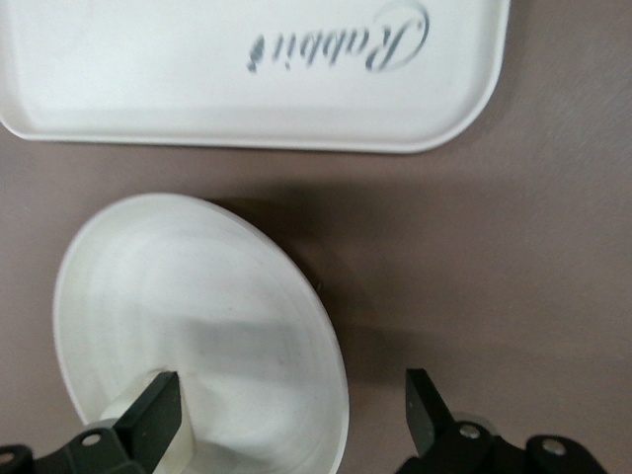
[request] Estimate how far pixel (429, 365) lies from the tray seen at (247, 69) in the physical scene. Round it.
[reply] roughly 17 centimetres
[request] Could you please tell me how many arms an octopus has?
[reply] Eight arms
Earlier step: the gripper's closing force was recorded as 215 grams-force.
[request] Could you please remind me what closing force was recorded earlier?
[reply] The recorded closing force was 215 grams-force.
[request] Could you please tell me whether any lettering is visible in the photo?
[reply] Yes, there is some dark lettering in view.
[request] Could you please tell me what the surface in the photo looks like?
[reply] A plain brownish surface
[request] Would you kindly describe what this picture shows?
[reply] A black gripper is at the edge of a tilted, whitish round dish, with a white tray bearing upside-down lettering nearby on a brownish surface.
[request] Judging from the image, how far is pixel (58, 182) from pixel (289, 21)? Round it.
[reply] roughly 19 centimetres
